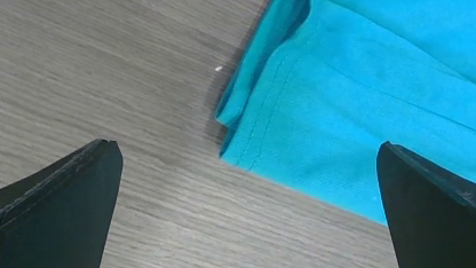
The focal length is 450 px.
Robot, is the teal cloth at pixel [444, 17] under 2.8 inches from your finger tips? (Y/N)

N

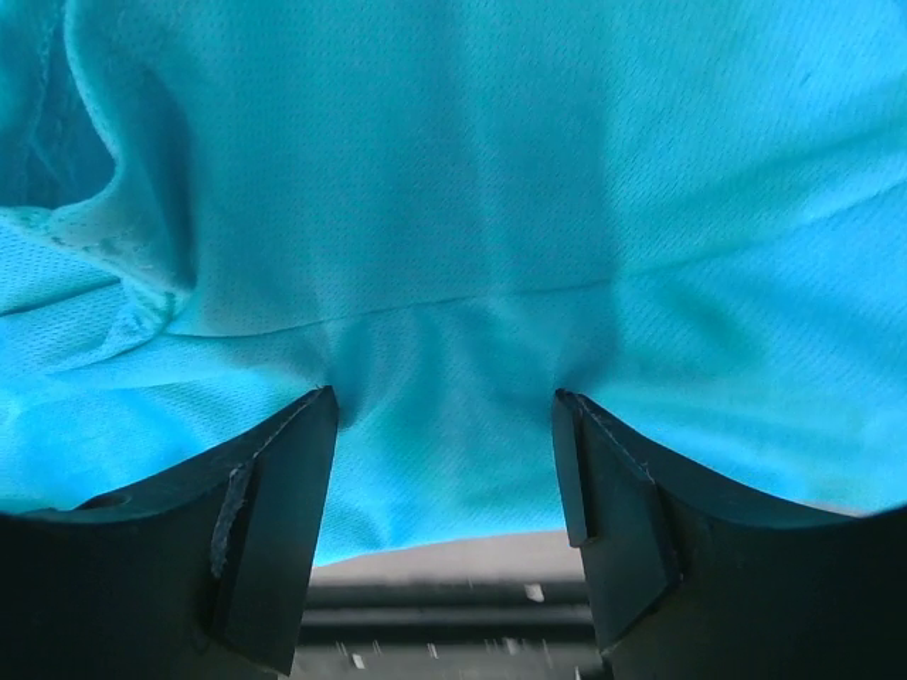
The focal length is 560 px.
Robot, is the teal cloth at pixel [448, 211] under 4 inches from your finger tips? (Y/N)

Y

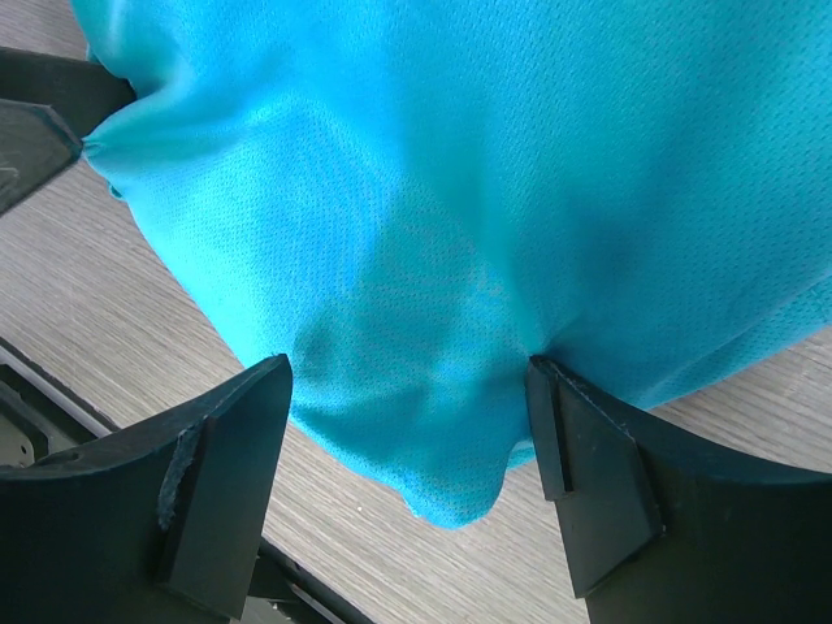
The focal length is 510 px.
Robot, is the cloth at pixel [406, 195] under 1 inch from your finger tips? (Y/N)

N

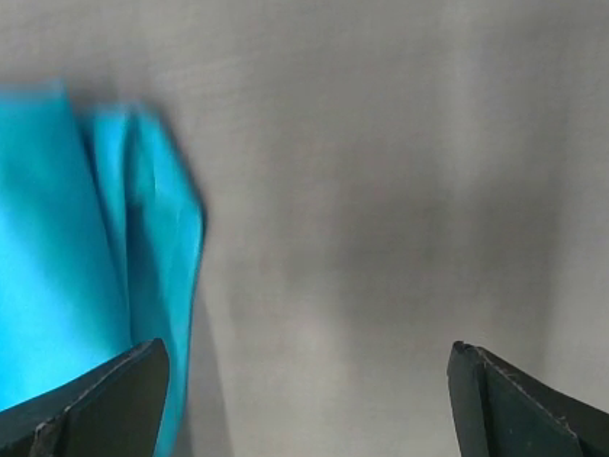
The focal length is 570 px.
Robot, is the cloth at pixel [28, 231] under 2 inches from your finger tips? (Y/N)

N

